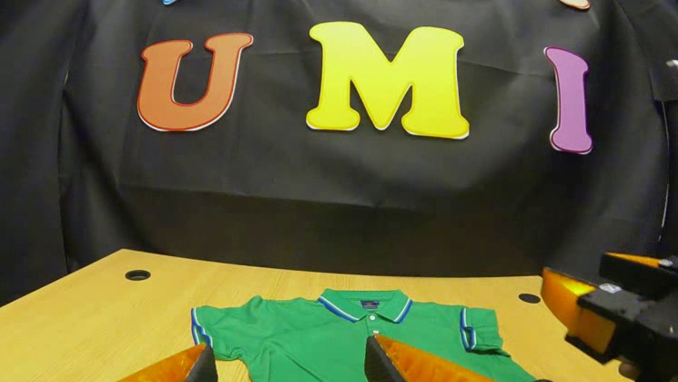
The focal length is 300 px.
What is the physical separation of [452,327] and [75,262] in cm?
97.9

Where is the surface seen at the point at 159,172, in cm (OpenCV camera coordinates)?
(-42.5, -5.7, 60.2)

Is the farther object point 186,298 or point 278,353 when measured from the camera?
point 186,298

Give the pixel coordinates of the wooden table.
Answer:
(72, 334)

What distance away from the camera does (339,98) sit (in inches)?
23.71

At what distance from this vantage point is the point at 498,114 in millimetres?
592

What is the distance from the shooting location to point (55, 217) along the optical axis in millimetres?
508

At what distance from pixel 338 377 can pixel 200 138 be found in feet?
1.987

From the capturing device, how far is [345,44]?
1.947 ft

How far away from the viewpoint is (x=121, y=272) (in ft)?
1.487

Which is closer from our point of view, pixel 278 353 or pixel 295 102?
pixel 278 353

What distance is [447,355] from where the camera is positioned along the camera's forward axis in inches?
13.17

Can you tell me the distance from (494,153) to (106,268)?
90.2 cm

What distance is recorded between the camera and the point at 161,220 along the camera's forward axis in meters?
0.610

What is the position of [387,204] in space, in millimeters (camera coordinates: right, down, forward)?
(102, 31, 604)

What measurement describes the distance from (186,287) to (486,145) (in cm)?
70.9

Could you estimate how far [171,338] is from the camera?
310 mm

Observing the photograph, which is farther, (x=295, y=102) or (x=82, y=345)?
(x=295, y=102)
